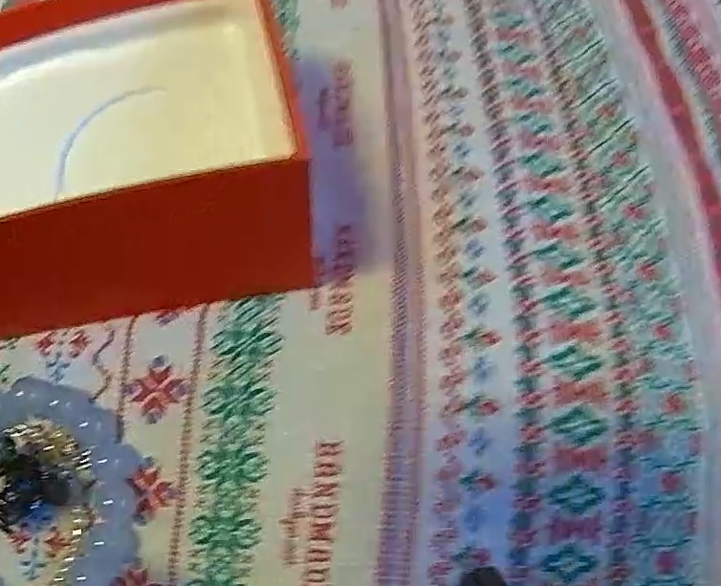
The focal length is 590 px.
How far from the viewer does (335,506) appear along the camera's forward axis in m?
0.148

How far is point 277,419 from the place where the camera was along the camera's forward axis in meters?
0.158

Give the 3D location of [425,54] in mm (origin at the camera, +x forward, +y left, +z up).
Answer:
(221, -29, 95)

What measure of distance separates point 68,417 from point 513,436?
0.128 meters

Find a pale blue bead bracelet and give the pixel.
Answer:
[91, 423]

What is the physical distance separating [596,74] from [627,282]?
0.097 meters

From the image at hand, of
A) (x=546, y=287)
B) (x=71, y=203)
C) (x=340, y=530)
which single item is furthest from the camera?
(x=546, y=287)

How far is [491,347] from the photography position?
167 mm

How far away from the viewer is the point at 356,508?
148 millimetres

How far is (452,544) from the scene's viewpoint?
0.471ft

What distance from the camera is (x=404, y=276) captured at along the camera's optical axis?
0.178m

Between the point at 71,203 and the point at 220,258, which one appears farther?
the point at 220,258

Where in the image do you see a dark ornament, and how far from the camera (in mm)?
[18, 489], 141 mm

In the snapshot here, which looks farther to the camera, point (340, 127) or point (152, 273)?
point (340, 127)

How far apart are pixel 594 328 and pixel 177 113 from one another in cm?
13.8

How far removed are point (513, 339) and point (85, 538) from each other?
0.136 meters

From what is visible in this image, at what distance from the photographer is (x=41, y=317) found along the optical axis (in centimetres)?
15.6

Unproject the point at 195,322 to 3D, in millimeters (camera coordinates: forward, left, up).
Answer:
(169, 48, -8)

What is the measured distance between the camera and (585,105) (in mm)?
214
